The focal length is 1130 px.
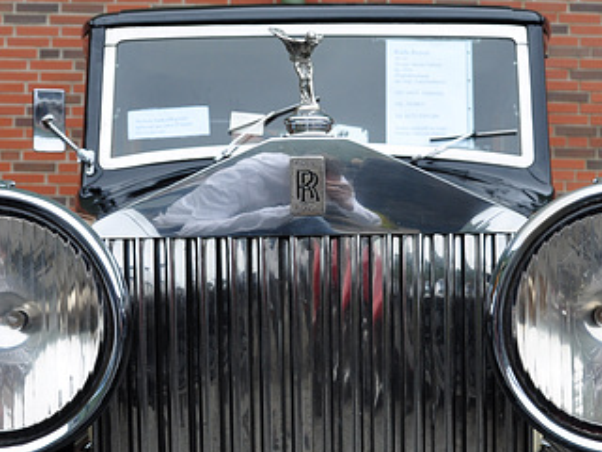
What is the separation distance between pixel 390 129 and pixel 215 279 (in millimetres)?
1351

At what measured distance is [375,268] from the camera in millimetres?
1686

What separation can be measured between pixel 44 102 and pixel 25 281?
46.8 inches

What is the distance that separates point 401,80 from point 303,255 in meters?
1.44

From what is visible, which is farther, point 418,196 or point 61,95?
point 61,95

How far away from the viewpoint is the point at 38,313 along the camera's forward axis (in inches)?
63.2

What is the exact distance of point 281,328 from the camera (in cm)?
168

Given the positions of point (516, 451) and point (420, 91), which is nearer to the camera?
point (516, 451)

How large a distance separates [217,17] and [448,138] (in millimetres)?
741

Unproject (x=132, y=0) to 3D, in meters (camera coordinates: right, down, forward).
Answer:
(-0.94, -1.26, 6.45)

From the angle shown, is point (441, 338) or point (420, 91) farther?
point (420, 91)

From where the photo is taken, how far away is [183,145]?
2.95 metres

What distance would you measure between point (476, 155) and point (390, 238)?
124 cm

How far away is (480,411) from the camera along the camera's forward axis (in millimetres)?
1711

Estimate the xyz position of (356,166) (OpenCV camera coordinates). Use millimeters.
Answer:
(84, -89, 1724)

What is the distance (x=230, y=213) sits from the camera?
66.7 inches

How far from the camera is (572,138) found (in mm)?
6479

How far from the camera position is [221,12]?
3166mm

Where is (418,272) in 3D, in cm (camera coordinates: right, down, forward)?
(18, 7, 169)

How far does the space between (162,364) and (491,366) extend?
1.61ft

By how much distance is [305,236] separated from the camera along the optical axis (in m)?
1.68
